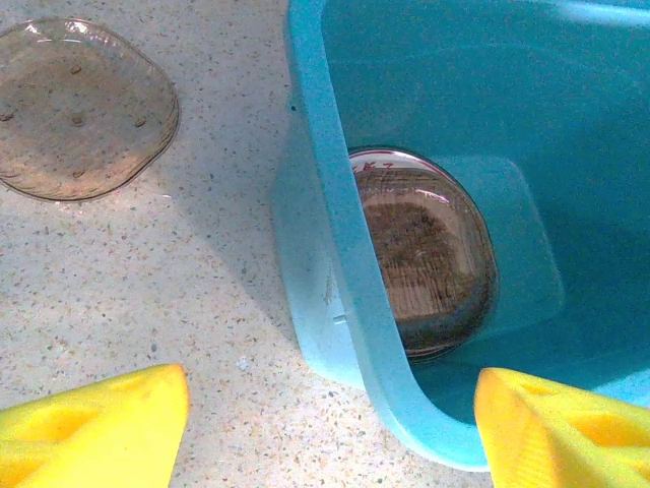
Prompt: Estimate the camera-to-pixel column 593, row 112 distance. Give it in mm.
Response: 350 mm

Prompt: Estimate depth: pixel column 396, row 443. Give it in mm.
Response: 311 mm

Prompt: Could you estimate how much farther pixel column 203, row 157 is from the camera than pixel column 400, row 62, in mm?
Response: 83 mm

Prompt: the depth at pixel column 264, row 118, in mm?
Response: 358 mm

